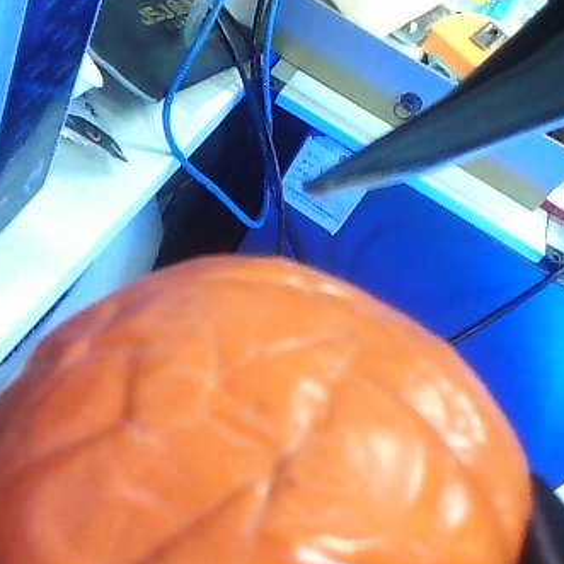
My fingers need to get to the orange at (251, 431). Left or right, up or down, forward or back, by how much each? No need to be exact.

0 centimeters right, 2 centimeters up, 1 centimeter back.

